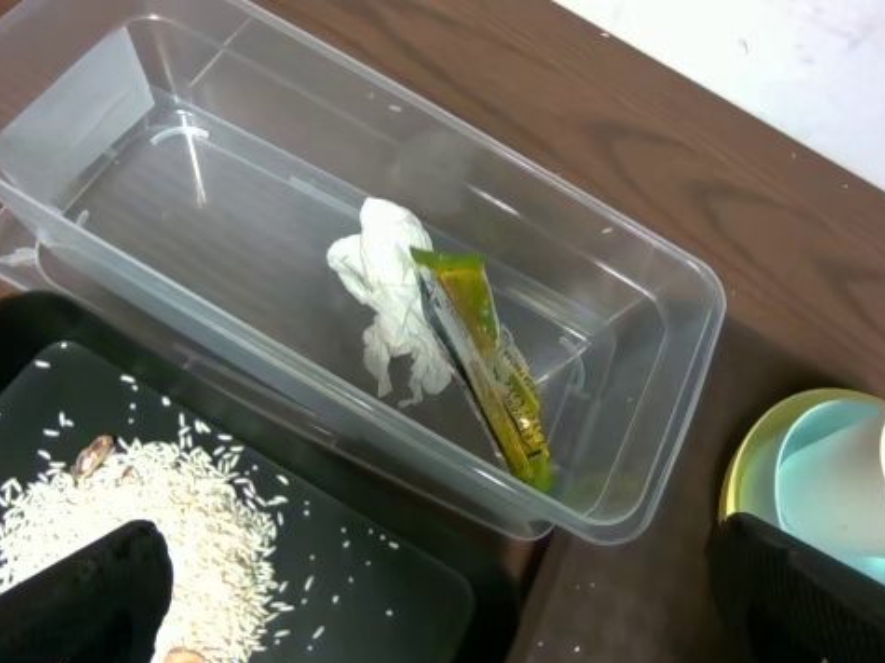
The tissue at <369, 261> is positioned to the gripper's left.
In the gripper's forward direction, the gap from the tips to the tissue at <369, 261> measures 0.222 m.
